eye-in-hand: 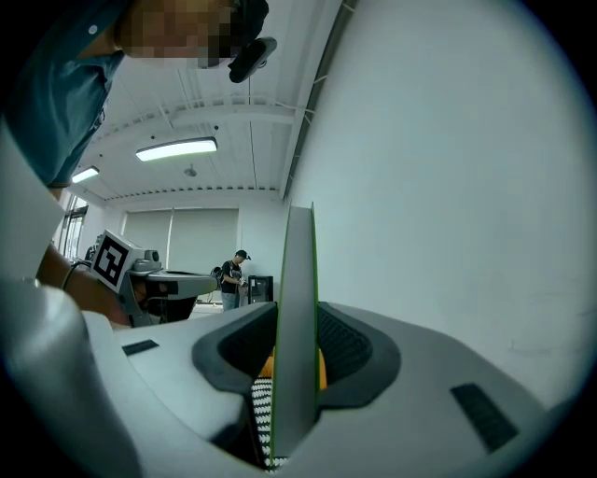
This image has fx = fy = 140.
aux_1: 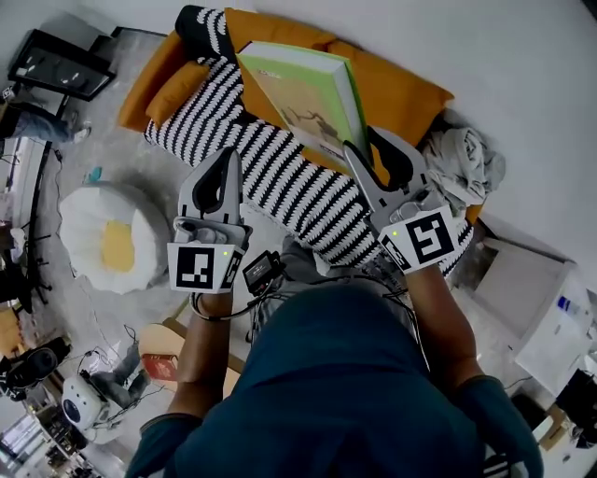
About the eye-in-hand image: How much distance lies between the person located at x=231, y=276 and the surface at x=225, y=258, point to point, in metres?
It comes to 0.70 meters.
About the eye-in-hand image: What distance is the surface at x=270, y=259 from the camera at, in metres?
Around 2.67 meters.
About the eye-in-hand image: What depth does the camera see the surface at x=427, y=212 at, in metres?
Roughly 0.31 meters from the viewpoint.
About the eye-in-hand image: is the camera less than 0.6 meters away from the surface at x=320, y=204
No.
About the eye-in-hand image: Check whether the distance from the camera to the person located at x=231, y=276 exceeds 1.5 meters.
Yes.
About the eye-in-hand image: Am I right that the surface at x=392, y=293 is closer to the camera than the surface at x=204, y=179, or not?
Yes.
